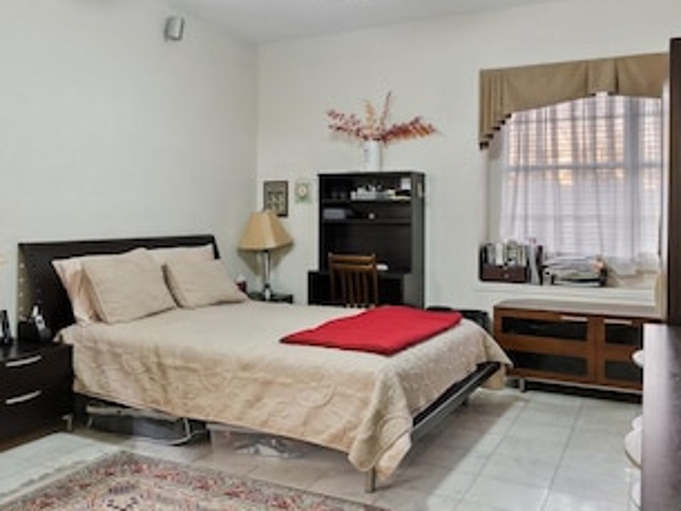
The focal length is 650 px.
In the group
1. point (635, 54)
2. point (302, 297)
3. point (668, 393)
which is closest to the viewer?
point (668, 393)

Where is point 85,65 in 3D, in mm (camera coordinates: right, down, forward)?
(-1739, -1298, 4237)

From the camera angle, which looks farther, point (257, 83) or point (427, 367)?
point (257, 83)

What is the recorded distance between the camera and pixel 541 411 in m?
4.41

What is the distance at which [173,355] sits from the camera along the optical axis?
136 inches

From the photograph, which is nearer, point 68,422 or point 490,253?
point 68,422

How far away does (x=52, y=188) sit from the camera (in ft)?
13.2

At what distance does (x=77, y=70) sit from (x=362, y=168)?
252 cm

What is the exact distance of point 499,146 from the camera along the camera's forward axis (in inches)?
214

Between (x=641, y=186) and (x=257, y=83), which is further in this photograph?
(x=257, y=83)

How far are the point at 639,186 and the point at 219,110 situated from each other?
340 cm

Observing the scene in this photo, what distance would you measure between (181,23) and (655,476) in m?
4.80

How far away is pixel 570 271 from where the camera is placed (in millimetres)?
5142

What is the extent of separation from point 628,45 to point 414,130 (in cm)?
169

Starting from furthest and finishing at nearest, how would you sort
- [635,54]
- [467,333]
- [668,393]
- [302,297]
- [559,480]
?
1. [302,297]
2. [635,54]
3. [467,333]
4. [559,480]
5. [668,393]

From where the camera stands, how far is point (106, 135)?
443 centimetres

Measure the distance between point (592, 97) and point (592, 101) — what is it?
105mm

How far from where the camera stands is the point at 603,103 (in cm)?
507

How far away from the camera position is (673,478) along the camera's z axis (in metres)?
0.91

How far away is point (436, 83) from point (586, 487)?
3.38 metres

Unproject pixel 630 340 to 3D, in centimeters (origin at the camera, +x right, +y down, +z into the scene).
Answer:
(191, 55, 457)

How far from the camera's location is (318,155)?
234 inches

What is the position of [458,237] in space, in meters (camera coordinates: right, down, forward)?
(0.95, -0.16, 5.46)
